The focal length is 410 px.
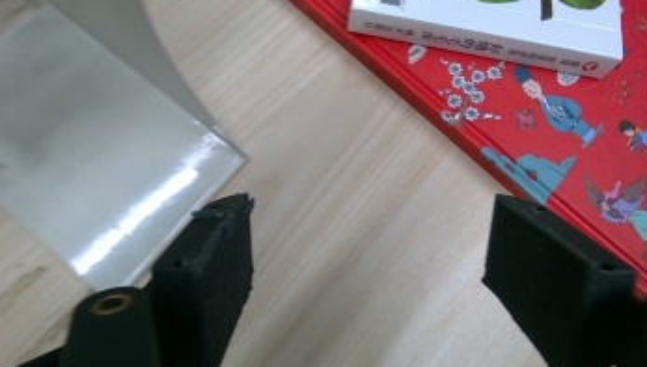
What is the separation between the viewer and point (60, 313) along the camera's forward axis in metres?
0.169

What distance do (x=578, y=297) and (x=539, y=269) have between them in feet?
0.039

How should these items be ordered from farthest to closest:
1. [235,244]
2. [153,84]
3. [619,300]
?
1. [153,84]
2. [235,244]
3. [619,300]

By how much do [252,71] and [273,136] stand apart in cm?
3.7

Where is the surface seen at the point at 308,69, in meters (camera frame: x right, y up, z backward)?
(-0.007, 0.058, -0.207)

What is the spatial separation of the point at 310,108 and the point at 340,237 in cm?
6.5

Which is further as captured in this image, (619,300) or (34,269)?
(34,269)

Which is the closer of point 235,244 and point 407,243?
point 235,244

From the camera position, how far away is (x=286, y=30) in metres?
0.214

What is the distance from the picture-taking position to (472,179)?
0.627 feet

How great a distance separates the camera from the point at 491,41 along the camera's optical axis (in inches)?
7.46

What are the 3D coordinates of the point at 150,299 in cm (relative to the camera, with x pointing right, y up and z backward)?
(-2.9, -1.9, -6.8)

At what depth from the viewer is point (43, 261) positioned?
0.175 m

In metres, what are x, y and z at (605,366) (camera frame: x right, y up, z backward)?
(0.051, -0.033, -0.070)

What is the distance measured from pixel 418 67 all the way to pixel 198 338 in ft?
0.544

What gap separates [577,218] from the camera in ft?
0.578

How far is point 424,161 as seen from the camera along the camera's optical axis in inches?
7.63

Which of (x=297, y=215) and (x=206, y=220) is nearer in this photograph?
(x=206, y=220)

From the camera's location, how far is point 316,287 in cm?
17.5

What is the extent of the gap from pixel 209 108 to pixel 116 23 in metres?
0.054

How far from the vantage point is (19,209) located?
18.0cm

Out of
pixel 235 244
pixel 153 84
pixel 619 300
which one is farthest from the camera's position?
pixel 153 84
